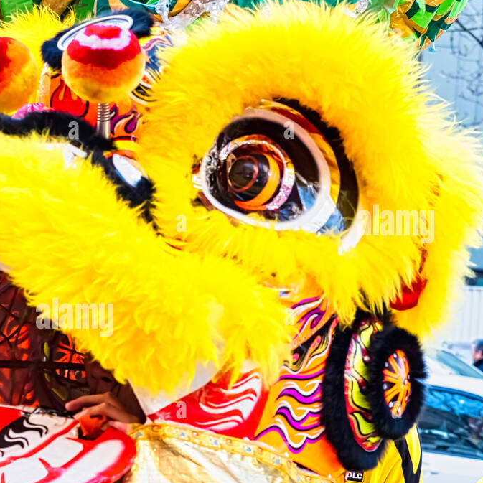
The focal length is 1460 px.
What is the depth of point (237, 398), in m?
1.986
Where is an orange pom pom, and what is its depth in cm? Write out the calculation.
Location: (102, 62)
Endpoints: (62, 74), (143, 52)
Size in pixels = sqrt((143 - 62)^2 + (74 - 52)^2) = 84 px
Physical size ≈ 11.3 cm
Distance from the camera = focal length * physical size / size in pixels = 1460 * 11.3 / 84 = 196.4 cm
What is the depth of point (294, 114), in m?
2.039
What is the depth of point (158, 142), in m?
2.014
